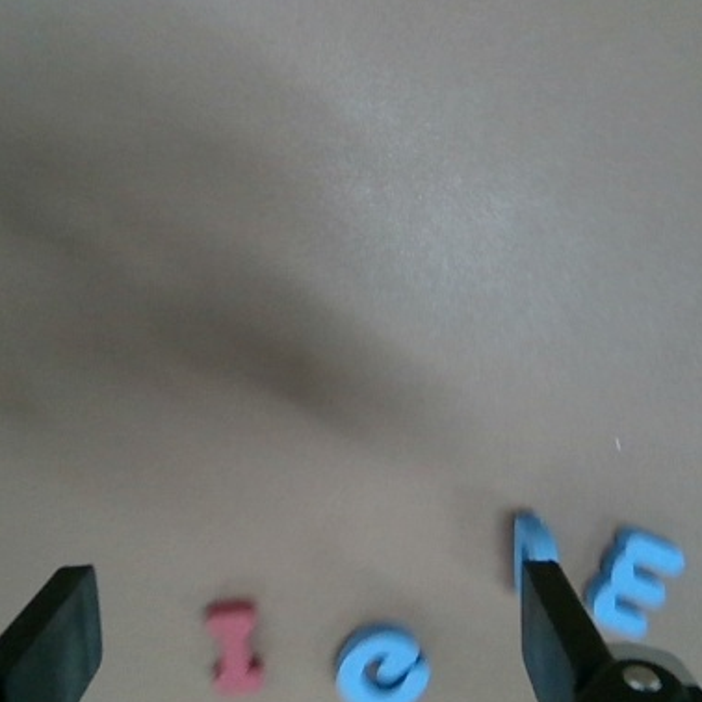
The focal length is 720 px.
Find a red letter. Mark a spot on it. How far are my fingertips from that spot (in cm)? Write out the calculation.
Where the fingertips would meet: at (311, 574), depth ≈ 16.4 cm
Red letter: at (238, 647), depth ≈ 25.7 cm
Ahead = object depth − fingertip depth = 25.7 − 16.4 = 9.3 cm
Right of the fingertips ≈ -3.2 cm
Down from the fingertips ≈ 6.0 cm
Straight-line distance = √(ahead² + right² + down²) = √(9.3² + (-3.2)² + 6.0²) = 11.5 cm
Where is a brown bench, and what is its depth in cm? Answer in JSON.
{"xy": [374, 143], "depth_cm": 22.9}
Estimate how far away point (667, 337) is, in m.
0.251
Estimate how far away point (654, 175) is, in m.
0.237
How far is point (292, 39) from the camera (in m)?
0.221
